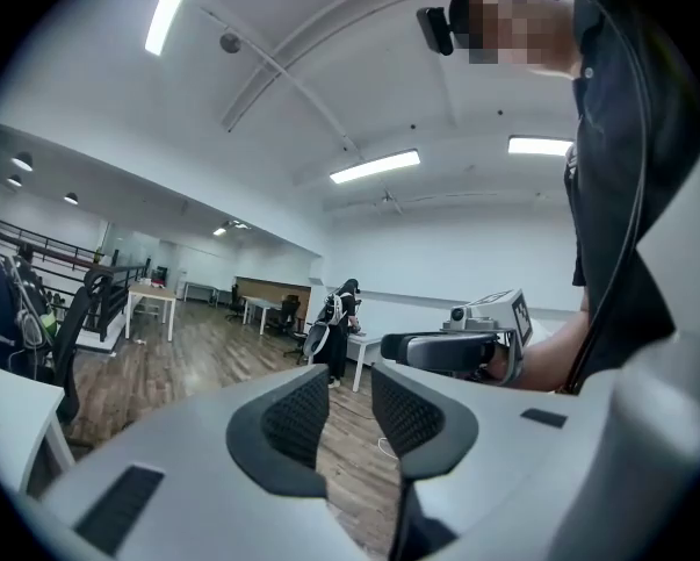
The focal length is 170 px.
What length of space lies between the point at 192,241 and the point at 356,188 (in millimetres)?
5724

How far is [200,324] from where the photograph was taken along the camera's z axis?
3.35 meters

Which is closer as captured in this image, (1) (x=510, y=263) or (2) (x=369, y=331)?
(1) (x=510, y=263)

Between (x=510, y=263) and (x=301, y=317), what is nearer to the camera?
(x=510, y=263)

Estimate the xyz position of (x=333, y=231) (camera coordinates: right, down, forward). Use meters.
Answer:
(-0.391, -1.179, 4.105)

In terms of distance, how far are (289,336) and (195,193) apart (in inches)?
155.92

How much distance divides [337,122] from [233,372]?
3374 millimetres

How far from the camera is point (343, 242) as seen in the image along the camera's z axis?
12.744 feet

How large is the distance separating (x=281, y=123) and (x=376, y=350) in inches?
156.70

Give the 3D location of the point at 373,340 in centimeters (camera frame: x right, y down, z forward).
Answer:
(33.5, 87.3, 242.7)

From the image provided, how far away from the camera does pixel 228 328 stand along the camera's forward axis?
380.2 cm

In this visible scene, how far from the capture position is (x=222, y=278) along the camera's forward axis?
18.104 ft

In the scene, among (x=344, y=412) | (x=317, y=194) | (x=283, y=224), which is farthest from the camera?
(x=317, y=194)

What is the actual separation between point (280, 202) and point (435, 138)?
2.70 meters

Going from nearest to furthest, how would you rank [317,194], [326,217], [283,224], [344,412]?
[344,412]
[283,224]
[317,194]
[326,217]

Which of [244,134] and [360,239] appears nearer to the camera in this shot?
[244,134]

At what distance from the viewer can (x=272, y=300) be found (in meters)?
5.05

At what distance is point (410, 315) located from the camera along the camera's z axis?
2.86 metres

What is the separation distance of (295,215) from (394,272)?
7.231 feet

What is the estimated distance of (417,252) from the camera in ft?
9.65

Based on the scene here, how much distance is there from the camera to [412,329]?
2793mm

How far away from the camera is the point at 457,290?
248.0 centimetres

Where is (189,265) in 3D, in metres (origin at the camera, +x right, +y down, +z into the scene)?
(-5.449, -0.513, 4.691)
